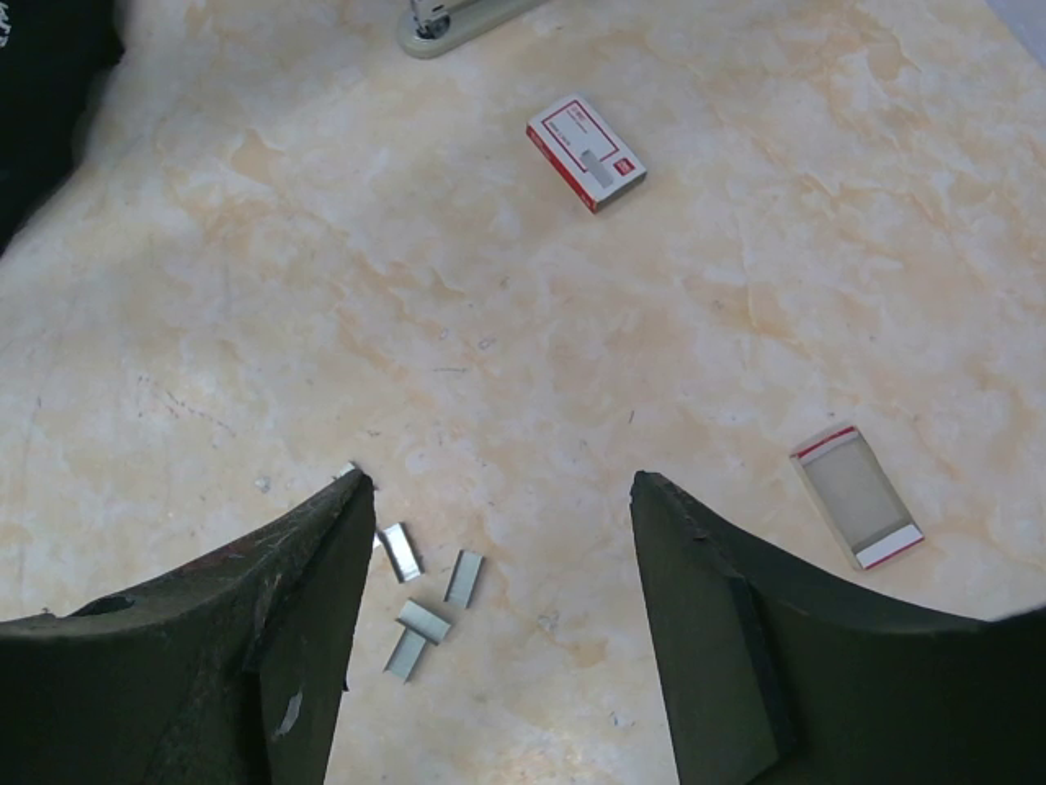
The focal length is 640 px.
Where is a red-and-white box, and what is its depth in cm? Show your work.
Location: (567, 131)
Edges: (560, 172), (610, 130)
Apparent size = sqrt((610 - 560)^2 + (172 - 130)^2) = 65 px
Actual size: about 4.0 cm
Depth = focal length * actual size / apparent size = 640 * 4.0 / 65 = 39.4 cm
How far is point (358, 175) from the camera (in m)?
0.389
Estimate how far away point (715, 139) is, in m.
0.390
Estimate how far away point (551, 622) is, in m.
0.332
